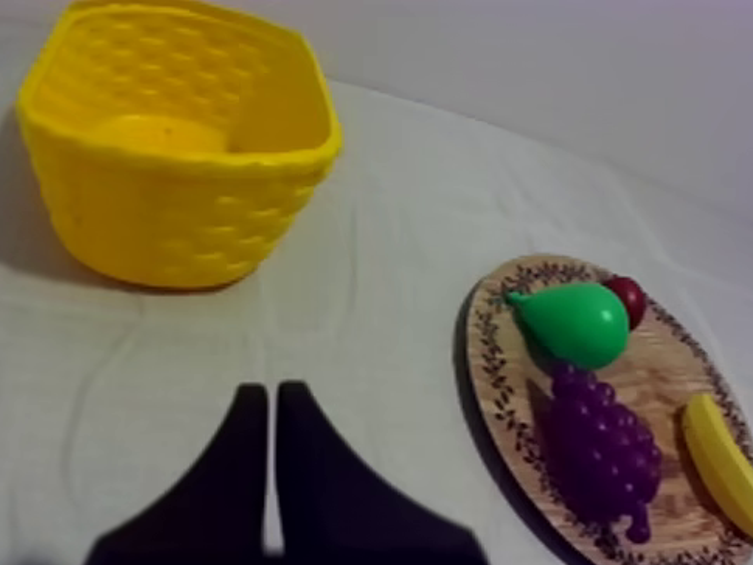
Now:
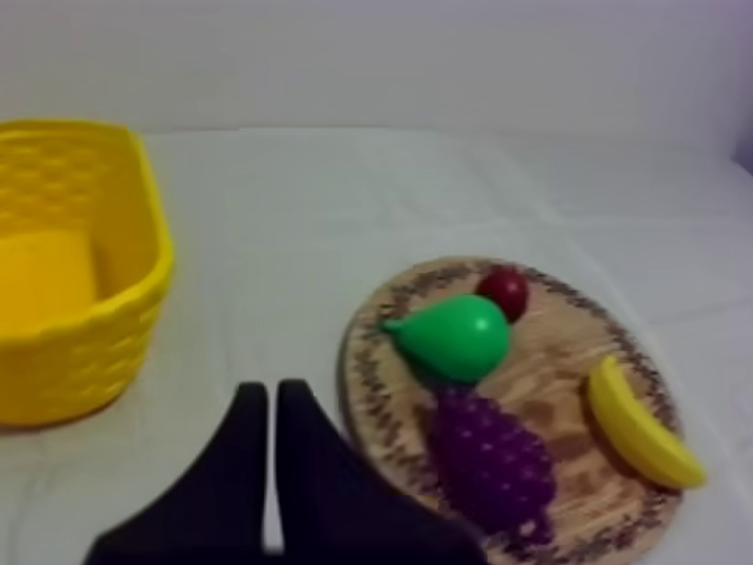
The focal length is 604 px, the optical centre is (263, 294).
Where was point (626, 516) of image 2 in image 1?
[705, 547]
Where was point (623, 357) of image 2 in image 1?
[716, 400]
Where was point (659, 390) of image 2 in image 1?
[745, 441]
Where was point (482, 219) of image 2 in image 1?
[603, 239]
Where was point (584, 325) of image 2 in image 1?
[686, 359]
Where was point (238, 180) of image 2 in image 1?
[381, 136]
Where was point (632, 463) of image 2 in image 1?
[717, 499]
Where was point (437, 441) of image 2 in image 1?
[545, 416]
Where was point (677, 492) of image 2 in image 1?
[752, 541]
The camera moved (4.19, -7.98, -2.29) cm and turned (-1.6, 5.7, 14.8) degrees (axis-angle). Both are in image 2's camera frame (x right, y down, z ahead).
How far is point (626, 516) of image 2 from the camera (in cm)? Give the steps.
In image 1: (705, 547)
Lens distortion: too large to triangulate
Estimated depth ≈ 37.8 cm
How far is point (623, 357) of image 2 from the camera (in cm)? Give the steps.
In image 1: (716, 400)
Lens distortion: too large to triangulate
Estimated depth ≈ 50.2 cm
